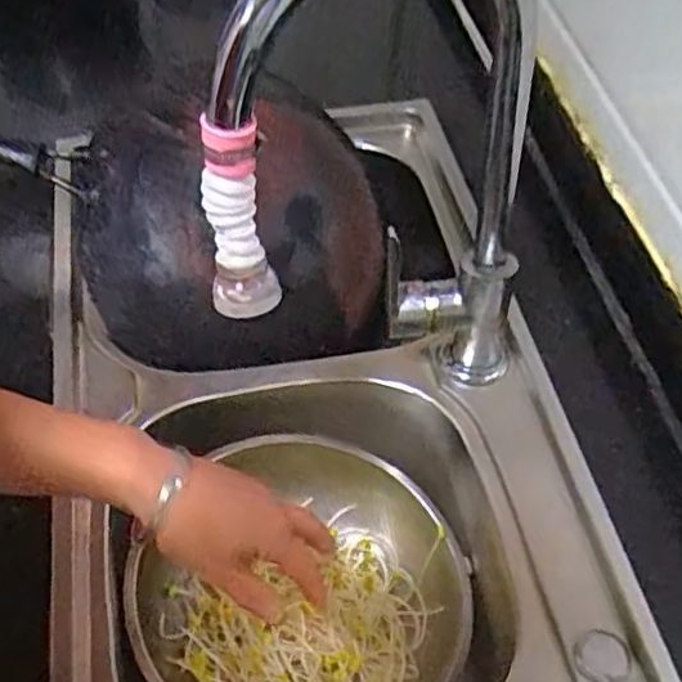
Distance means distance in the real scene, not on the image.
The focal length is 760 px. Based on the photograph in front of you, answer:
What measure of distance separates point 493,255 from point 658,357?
185 mm

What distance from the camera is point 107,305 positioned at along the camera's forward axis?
2.295 ft

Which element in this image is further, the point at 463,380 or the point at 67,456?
the point at 463,380

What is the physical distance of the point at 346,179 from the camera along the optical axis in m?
0.80

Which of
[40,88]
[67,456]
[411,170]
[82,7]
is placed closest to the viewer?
[67,456]

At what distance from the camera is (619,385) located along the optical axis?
2.254 feet

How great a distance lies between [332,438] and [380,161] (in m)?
0.38

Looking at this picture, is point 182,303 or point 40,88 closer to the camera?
point 182,303

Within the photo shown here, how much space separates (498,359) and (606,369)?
10.2cm

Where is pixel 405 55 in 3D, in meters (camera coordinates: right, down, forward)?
(0.106, -0.457, 1.401)

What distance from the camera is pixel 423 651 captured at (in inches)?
25.24

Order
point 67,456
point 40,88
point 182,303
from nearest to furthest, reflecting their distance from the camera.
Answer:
point 67,456 → point 182,303 → point 40,88

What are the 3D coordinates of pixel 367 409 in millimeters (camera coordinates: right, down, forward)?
(23, 67, 694)

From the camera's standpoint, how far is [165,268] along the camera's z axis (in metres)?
0.69

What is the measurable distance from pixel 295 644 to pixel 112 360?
0.30 metres

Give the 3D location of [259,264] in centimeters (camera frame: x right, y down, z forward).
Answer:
(-4.9, -4.1, 46.4)

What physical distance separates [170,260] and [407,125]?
383 mm

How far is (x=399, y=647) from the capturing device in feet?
2.08

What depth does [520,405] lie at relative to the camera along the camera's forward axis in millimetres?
643

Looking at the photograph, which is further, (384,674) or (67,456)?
(384,674)

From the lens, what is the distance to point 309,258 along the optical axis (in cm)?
74.1

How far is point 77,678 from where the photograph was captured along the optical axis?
466mm

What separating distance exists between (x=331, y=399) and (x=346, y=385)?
21mm
